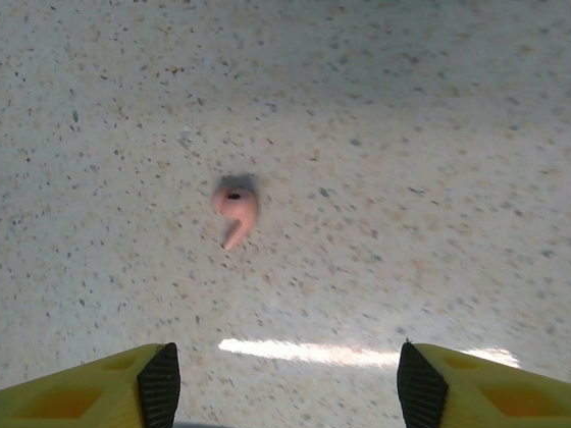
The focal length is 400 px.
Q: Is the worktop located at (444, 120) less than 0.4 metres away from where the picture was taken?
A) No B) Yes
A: B
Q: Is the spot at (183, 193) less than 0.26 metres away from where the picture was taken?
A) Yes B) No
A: A
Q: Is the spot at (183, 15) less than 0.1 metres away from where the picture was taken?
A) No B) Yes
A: A
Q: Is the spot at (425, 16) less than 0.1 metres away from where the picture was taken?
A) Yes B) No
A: B
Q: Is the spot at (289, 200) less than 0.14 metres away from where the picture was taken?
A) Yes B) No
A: B
